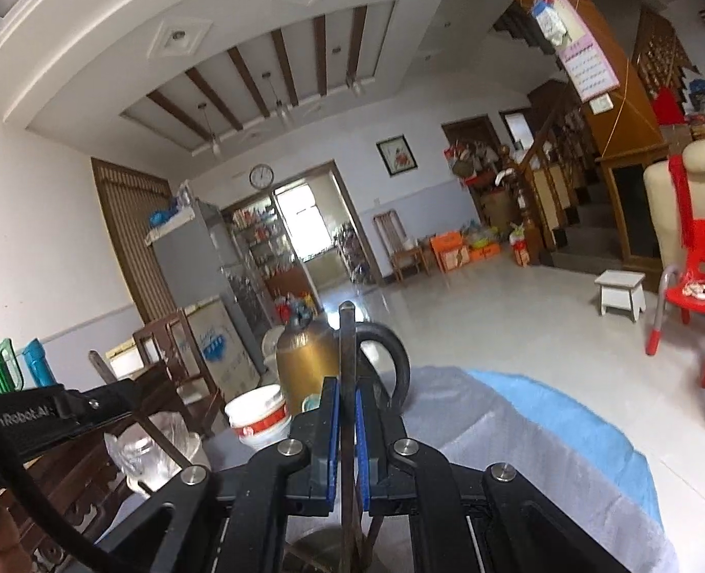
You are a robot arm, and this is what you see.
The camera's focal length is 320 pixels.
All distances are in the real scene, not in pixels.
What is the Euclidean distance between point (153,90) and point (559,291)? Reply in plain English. Between point (153,90) and point (559,291), the distance is 3.669 m.
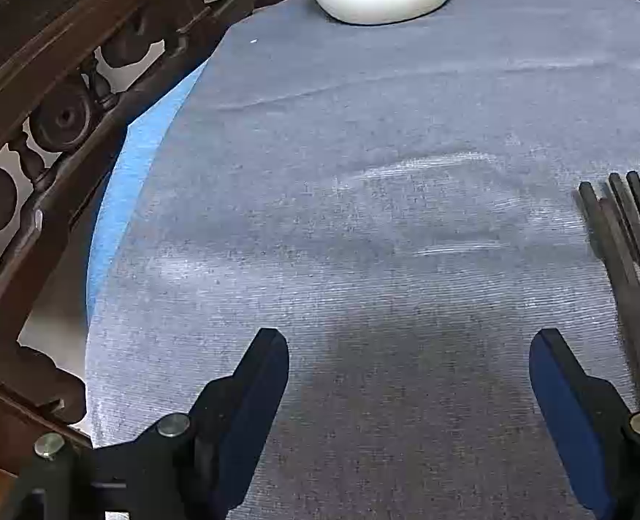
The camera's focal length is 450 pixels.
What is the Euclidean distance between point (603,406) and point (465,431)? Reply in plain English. Between point (603,406) and point (465,431), the distance is 0.098 m.
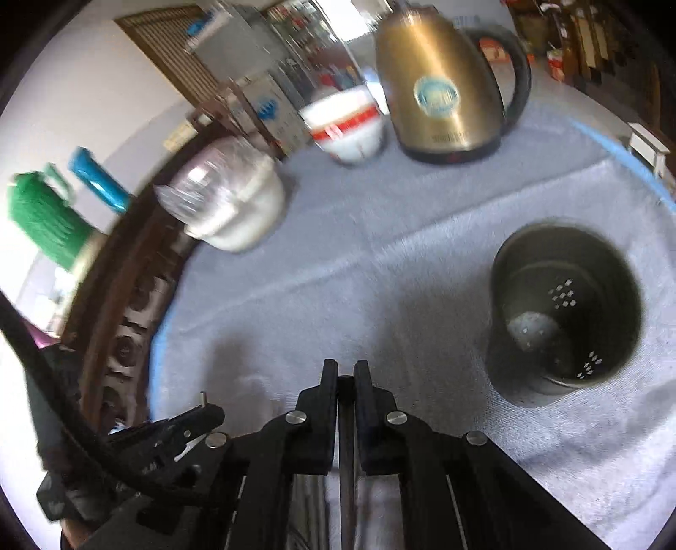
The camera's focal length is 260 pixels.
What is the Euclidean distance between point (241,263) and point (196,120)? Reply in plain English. Between point (241,263) and point (196,120), the distance is 1.389 m.
